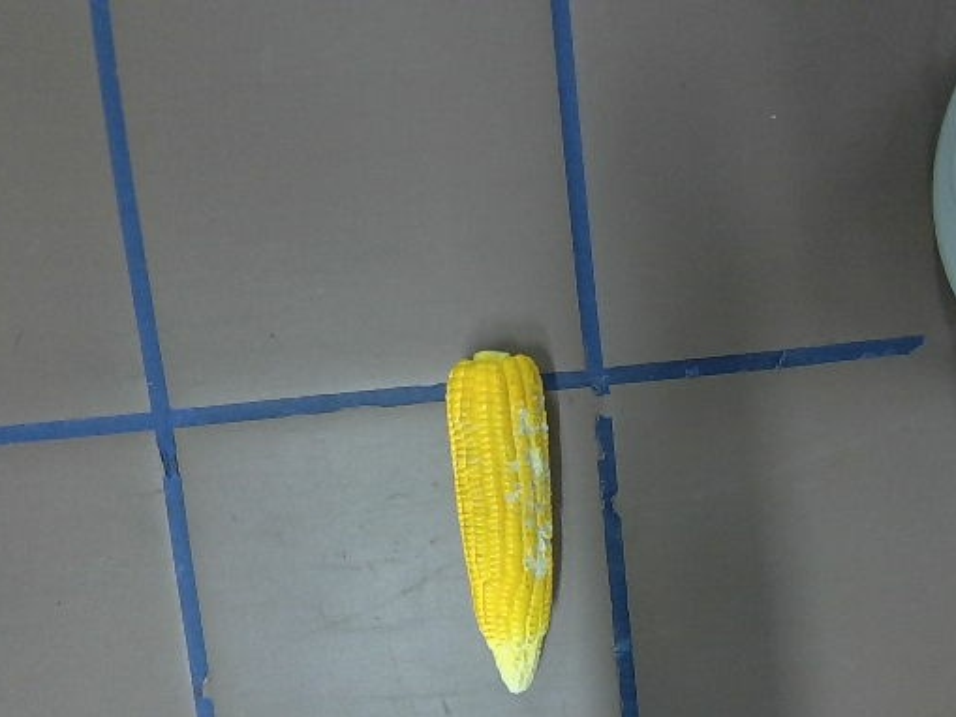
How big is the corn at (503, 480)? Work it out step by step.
Physical size ~ 18.9 cm
Endpoints: (489, 351), (527, 688)
Apparent size = sqrt((527 - 489)**2 + (688 - 351)**2) = 339 px
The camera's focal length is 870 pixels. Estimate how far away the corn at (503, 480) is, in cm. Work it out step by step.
Depth = focal length * physical size / apparent size = 870 * 18.9 / 339 = 48.5 cm
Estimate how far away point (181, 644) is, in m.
0.498
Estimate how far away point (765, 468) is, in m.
0.499
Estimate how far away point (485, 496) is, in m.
0.453
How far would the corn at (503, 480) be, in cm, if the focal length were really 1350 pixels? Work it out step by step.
Depth = focal length * physical size / apparent size = 1350 * 18.9 / 339 = 75.3 cm
